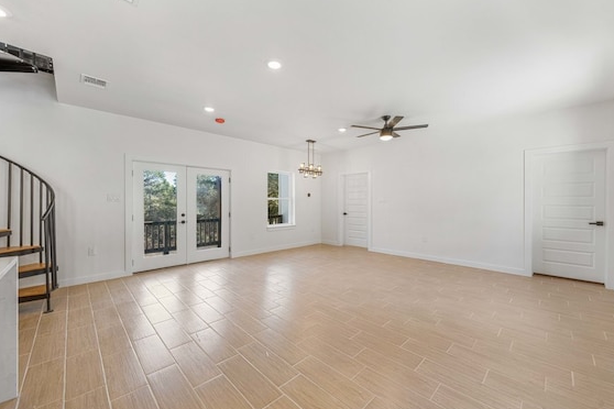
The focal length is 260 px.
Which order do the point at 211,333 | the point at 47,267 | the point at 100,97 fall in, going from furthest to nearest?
the point at 100,97 → the point at 47,267 → the point at 211,333

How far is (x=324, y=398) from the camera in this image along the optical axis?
68.3 inches

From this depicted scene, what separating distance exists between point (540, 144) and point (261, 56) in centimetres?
478

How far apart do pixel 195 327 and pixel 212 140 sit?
410 centimetres

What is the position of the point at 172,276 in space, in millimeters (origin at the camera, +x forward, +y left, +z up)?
(4545, 2329, -1249)

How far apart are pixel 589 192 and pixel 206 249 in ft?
22.9

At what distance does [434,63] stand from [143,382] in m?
3.91

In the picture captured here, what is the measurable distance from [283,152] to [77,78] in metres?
4.43

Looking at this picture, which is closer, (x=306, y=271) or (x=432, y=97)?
(x=432, y=97)

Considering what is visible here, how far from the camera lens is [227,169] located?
592 cm

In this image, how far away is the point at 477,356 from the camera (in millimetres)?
2156

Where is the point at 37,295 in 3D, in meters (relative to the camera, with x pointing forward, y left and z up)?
(3.11, 3.14, -1.06)

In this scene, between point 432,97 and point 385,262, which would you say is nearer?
point 432,97

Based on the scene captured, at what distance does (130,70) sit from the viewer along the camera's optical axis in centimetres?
300

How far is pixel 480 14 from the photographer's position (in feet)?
6.54

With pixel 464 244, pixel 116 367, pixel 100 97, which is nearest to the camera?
pixel 116 367

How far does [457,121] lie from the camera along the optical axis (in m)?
4.72

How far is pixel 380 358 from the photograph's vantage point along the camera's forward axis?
2149mm

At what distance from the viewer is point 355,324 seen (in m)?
2.74

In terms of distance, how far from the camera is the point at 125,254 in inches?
182

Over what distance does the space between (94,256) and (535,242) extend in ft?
24.7

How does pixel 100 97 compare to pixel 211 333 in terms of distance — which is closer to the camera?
pixel 211 333

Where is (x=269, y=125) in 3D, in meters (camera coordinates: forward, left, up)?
(5.07, 0.73, 1.55)
